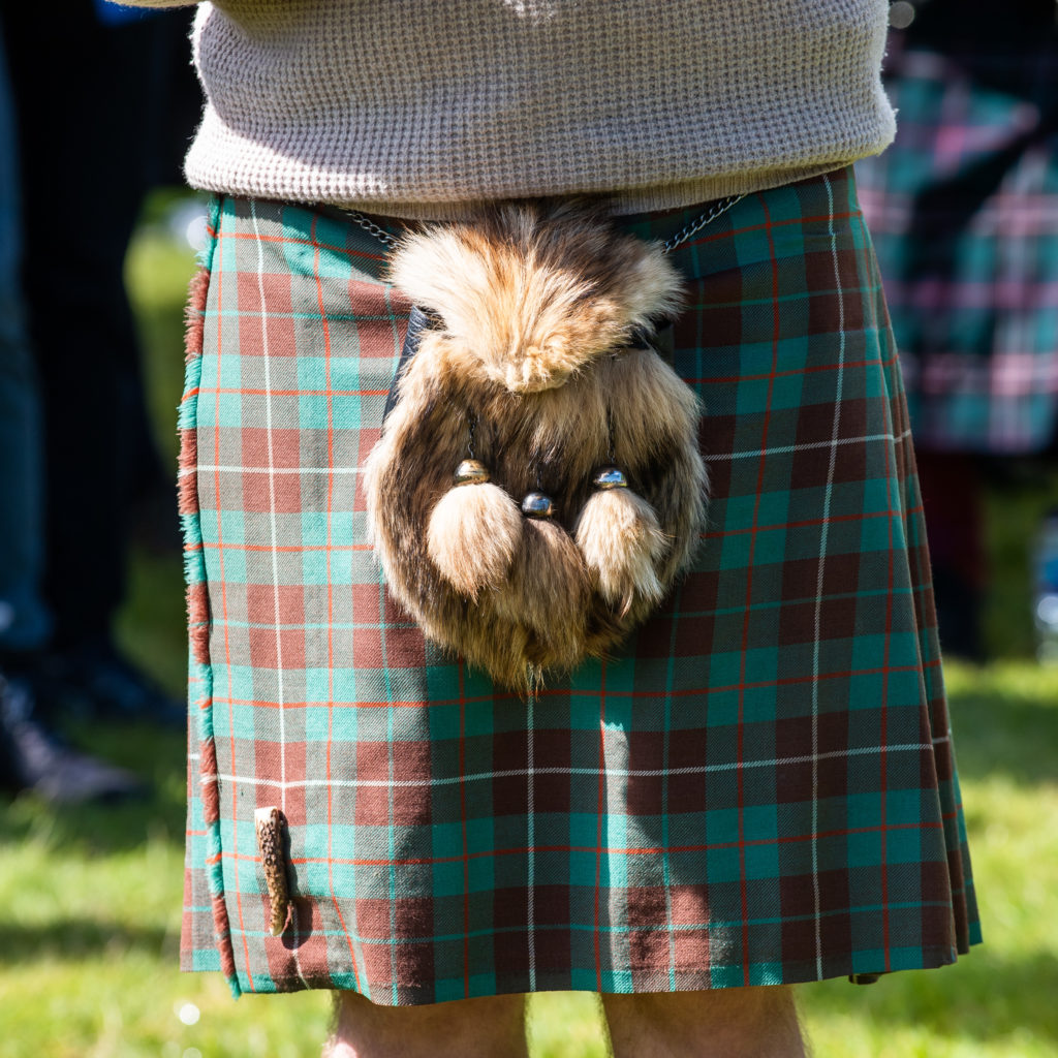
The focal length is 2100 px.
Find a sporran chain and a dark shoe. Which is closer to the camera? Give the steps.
Sporran chain: pixel (666, 246), depth: about 113.6 cm
Dark shoe: pixel (112, 687), depth: about 266.2 cm
Depths: 113.6 < 266.2
Closer to the camera: sporran chain
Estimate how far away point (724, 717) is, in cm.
115.9
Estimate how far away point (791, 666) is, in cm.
116.6
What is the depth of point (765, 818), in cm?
116.9
